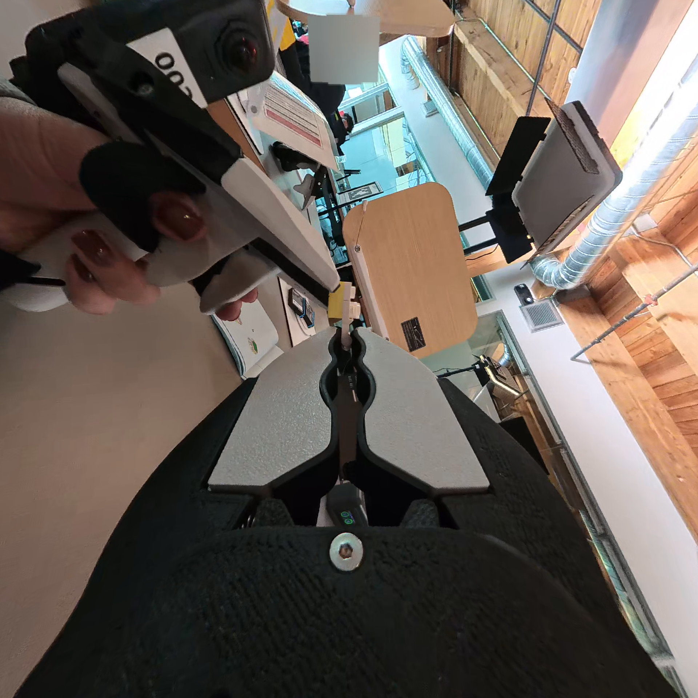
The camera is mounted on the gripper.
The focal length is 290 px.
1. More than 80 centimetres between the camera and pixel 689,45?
yep
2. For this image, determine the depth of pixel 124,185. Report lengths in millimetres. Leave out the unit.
100
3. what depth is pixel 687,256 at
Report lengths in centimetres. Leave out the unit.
248.7
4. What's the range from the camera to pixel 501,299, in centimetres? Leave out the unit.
412.5
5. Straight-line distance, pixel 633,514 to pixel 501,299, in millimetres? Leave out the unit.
2760
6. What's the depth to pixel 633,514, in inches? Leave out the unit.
118.9
